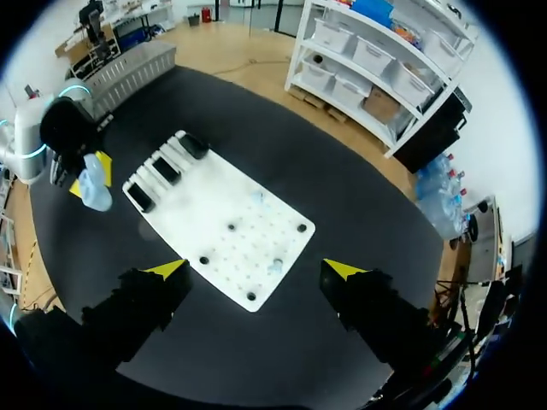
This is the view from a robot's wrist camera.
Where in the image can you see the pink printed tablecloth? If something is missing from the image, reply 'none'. none
From where the camera stands, is point (344,192) or point (266,321) closer? Point (266,321).
Give a pixel on the board, and its distance along the optical axis in mm. If something is missing from the image, reply 'none'. (223,231), 247 millimeters
For this image, determine the depth of point (267,144). Approximately 315 millimeters.
